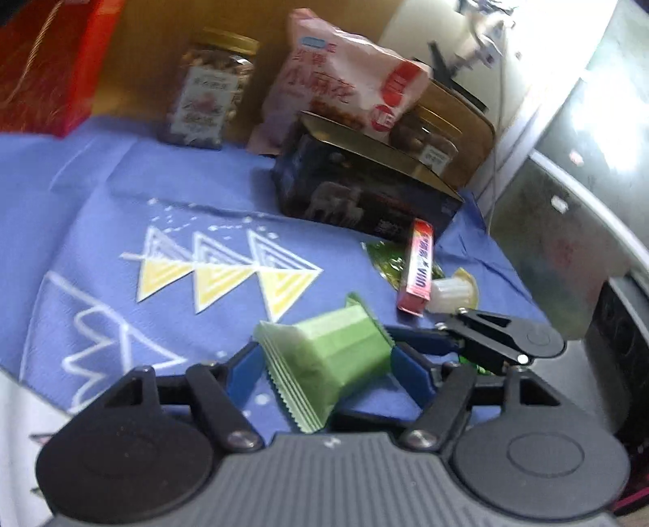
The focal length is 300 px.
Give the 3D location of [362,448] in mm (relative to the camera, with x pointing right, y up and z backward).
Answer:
(6, -35, -56)

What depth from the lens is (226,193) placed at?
268mm

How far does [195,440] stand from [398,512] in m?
0.04

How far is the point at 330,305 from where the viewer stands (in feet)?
0.73

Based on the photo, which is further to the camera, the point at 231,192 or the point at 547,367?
the point at 231,192

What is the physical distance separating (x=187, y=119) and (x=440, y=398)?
382 millimetres

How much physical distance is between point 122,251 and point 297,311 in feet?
0.41

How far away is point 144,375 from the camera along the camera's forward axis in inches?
3.23

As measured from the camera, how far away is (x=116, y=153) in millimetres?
231

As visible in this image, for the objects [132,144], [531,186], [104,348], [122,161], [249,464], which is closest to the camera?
[249,464]

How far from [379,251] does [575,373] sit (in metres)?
0.22

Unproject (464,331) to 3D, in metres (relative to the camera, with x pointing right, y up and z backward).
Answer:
(0.090, -0.035, -0.190)

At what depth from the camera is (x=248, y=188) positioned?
11.94 inches

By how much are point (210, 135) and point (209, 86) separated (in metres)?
0.07

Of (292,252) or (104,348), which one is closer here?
(104,348)

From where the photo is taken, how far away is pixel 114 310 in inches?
5.14

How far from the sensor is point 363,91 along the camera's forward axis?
1.231ft

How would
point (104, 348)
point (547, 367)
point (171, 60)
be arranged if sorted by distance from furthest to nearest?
point (171, 60) > point (547, 367) > point (104, 348)

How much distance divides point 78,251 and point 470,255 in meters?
0.50

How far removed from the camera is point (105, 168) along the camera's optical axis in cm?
20.5

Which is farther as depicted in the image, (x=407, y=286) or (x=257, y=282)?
(x=407, y=286)

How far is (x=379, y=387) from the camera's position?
18.6 cm

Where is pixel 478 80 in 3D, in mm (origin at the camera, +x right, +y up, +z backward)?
(307, 420, -480)
